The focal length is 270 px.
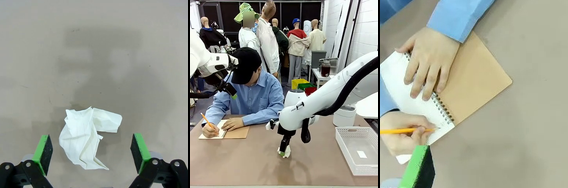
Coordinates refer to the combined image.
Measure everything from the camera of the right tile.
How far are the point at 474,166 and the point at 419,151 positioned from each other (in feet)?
1.24

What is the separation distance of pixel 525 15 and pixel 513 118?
8.00 inches

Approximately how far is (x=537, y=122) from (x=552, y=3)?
0.23 metres

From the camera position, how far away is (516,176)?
1.554 feet

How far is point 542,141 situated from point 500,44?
201 millimetres

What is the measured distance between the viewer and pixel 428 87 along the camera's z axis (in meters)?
0.50

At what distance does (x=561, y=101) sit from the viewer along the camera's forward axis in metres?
0.47

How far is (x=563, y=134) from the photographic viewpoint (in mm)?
459

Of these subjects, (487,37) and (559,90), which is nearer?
(559,90)

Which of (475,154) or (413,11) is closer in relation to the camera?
(475,154)

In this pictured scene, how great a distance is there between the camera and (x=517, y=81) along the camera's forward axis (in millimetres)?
491

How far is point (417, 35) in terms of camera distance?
0.51 meters

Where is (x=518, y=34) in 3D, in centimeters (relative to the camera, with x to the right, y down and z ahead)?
(8.6, -11.4, 50.0)

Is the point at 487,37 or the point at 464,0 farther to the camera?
the point at 487,37

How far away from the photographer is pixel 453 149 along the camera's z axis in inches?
20.08

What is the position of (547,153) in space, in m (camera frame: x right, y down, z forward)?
(0.131, 0.111, 0.464)

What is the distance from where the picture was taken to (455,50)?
0.51 meters
